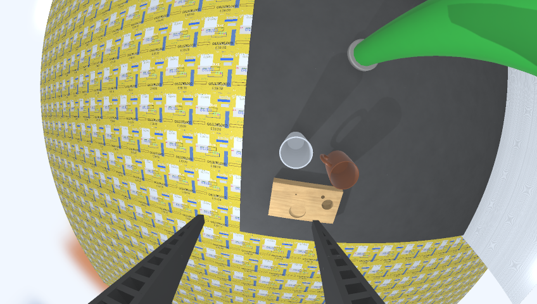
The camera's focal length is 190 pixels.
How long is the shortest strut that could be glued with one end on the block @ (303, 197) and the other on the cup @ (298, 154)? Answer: Roughly 0.092 m
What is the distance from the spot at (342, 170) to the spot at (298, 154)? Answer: Roughly 0.151 m
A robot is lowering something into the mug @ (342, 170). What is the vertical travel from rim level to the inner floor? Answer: Roughly 0.093 m
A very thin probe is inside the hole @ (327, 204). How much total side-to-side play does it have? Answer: Roughly 0.036 m
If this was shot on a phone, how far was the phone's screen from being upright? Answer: Roughly 71°
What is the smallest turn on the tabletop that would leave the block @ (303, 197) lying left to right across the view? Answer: Roughly 7°
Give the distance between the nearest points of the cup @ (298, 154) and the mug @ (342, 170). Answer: Roughly 0.037 m
